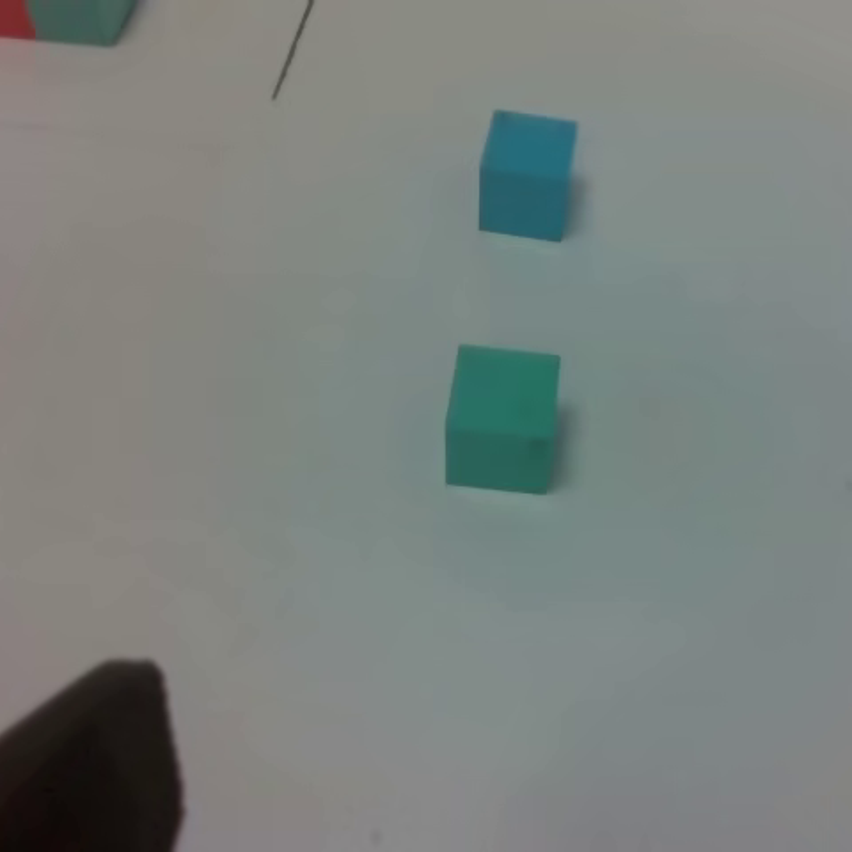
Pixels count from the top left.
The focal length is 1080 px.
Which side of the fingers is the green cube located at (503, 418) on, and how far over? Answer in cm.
left: 1 centimeter
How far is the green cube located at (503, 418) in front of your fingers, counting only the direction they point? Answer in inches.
11 inches
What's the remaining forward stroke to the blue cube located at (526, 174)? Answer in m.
0.39 meters
